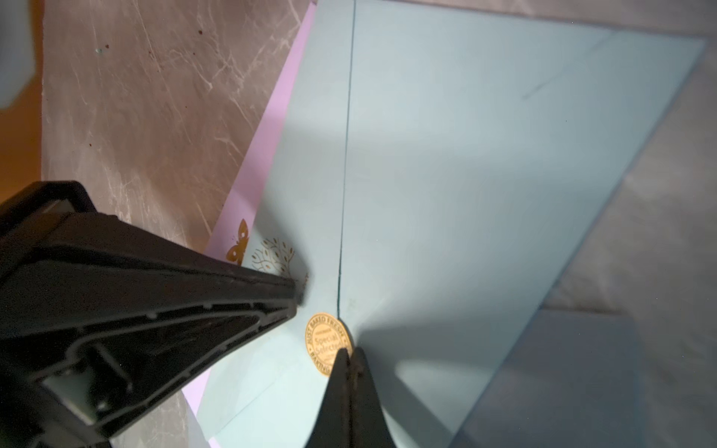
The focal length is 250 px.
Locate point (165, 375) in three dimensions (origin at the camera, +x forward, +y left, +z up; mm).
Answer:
(98, 72, -57)

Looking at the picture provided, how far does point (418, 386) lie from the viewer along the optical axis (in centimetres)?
8.9

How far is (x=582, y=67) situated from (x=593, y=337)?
66 mm

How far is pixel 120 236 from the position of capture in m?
0.09

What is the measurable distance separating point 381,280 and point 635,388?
70mm

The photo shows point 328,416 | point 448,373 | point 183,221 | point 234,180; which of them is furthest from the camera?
point 183,221

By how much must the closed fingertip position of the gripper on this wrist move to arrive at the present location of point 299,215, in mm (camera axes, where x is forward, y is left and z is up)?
(19, 24, 52)

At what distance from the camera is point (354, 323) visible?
0.334 feet

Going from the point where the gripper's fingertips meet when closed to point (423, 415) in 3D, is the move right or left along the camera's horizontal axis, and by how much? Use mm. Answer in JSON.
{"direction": "right", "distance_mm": 25}

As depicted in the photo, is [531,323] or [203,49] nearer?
[531,323]

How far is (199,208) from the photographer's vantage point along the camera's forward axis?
6.31 inches

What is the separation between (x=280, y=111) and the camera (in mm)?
119

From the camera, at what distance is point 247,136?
0.13 meters

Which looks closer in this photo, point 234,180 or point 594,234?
point 594,234

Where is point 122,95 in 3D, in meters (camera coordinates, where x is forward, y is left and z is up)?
(0.220, 0.201, 0.101)

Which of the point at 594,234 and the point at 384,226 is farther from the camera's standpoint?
the point at 384,226

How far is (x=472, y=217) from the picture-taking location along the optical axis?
78 mm

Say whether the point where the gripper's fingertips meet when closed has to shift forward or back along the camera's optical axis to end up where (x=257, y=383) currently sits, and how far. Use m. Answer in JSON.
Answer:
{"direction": "forward", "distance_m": 0.038}

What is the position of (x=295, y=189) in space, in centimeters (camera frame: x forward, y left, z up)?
(11.5, 2.5, 1.2)

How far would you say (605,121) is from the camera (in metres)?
0.06

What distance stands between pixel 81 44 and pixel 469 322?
439 mm

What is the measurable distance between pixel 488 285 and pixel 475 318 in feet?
0.04

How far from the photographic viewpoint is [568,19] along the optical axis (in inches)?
2.60

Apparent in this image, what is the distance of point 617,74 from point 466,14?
0.141ft

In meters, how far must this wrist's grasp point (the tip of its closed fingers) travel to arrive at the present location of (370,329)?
0.01

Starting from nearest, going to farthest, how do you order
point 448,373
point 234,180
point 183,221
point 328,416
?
point 328,416, point 448,373, point 234,180, point 183,221
